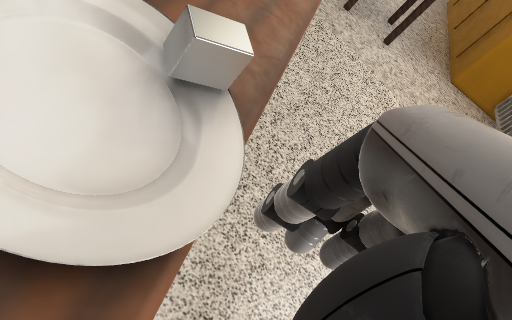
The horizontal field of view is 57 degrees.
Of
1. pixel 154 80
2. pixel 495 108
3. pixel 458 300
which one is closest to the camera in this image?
pixel 458 300

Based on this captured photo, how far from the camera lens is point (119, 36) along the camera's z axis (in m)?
0.416

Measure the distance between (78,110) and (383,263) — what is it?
0.299m

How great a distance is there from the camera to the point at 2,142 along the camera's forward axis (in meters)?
0.302

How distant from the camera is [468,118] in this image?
0.141 m

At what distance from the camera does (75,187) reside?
0.313m

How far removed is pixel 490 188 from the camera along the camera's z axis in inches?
3.94

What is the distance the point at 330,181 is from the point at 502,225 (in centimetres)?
11.0

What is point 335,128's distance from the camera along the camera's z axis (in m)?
2.105

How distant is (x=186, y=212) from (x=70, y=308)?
0.327 feet

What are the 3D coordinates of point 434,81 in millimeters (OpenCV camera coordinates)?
(1193, -525, 3137)

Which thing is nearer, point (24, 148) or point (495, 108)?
point (24, 148)

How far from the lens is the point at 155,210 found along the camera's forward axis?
0.326 meters

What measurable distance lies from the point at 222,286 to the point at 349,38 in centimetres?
189.3

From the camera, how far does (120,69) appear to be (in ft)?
1.303

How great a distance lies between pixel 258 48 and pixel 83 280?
35.0 centimetres

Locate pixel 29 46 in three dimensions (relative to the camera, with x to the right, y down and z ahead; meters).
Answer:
(-0.172, -0.086, 0.356)

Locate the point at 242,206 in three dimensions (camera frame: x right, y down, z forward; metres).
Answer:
(-0.044, 0.151, 1.520)

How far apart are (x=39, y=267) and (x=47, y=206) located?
36 mm

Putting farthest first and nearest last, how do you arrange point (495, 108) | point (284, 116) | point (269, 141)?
point (495, 108) → point (284, 116) → point (269, 141)

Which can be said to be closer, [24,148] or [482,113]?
[24,148]

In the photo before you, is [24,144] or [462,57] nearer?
[24,144]

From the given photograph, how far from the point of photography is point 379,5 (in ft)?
11.015
